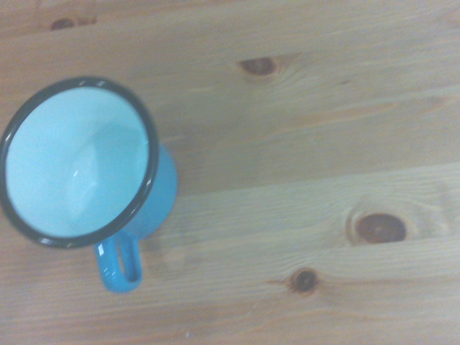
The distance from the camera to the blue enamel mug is 28.6 centimeters.
